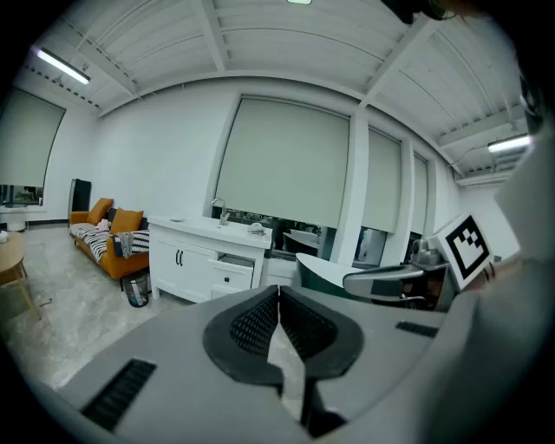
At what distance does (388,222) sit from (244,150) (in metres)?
2.27

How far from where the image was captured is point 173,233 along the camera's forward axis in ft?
2.83

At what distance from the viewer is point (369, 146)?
1.55m

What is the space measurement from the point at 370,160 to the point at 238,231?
2012 millimetres

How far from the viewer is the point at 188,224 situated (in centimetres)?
103.5

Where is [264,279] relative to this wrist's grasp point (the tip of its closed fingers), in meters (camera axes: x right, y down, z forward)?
(-0.143, 0.596, 1.293)

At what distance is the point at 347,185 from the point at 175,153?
2.21 metres

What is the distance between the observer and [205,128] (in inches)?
50.83

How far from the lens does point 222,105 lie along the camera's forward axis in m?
1.28

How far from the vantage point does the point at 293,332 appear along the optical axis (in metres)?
0.09

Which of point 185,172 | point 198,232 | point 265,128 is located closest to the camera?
point 198,232

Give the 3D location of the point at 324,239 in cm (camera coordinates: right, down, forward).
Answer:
(71.7, 26.4, 188.8)

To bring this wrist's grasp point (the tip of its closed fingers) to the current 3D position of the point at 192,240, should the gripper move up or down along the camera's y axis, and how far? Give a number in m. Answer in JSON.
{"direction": "down", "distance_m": 0.084}

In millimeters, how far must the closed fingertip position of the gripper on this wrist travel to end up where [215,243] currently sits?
895

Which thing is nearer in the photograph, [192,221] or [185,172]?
[192,221]

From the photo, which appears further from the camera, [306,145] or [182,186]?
[306,145]

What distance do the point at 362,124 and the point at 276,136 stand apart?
4.065 feet

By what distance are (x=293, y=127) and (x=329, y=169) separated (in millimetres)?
732

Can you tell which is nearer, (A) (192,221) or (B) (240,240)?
(B) (240,240)

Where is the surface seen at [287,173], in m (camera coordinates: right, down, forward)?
(0.128, -0.588, 1.529)

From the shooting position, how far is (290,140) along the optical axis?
1509mm

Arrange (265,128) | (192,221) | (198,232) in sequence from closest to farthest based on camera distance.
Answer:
(198,232)
(192,221)
(265,128)

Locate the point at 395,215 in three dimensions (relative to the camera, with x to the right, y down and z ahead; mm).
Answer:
(1827, -104, 1606)

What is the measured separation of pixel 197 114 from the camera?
4.182 ft

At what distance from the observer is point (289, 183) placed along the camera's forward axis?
153.5 centimetres

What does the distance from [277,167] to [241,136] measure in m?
0.65

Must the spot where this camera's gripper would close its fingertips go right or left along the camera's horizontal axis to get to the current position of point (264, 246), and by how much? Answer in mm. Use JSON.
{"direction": "left", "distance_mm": 87}
